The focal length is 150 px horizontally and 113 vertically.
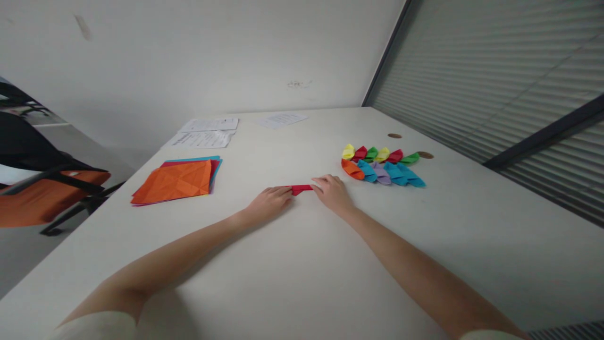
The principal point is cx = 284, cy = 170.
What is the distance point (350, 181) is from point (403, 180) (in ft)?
0.491

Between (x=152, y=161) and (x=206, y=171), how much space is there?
25.1cm

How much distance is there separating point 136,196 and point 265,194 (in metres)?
0.376

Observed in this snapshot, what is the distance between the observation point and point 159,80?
0.865m

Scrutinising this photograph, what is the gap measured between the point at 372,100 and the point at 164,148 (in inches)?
49.79

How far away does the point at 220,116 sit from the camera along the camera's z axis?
89.6cm

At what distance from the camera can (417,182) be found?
16.83 inches

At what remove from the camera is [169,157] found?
0.571 m

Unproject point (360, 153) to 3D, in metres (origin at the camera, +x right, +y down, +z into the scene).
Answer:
(0.278, -0.082, 0.544)

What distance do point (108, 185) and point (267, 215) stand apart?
128.3cm

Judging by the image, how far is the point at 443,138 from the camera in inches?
25.71

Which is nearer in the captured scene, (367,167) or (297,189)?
(297,189)

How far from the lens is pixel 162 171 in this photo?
0.506 meters

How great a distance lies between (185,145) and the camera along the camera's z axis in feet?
2.121

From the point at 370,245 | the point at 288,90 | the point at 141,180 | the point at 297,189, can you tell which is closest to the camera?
the point at 370,245

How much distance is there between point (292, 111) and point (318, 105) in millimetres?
182

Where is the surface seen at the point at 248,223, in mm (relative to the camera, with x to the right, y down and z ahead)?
(-76, 152, 318)

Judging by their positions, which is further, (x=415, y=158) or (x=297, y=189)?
(x=415, y=158)

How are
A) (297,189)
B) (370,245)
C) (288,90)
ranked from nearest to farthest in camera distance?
(370,245), (297,189), (288,90)

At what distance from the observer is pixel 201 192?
426 mm

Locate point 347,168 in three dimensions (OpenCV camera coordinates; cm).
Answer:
(20.5, -0.6, 48.4)

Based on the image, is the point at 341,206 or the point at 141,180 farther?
the point at 141,180

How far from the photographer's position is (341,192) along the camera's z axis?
355 mm
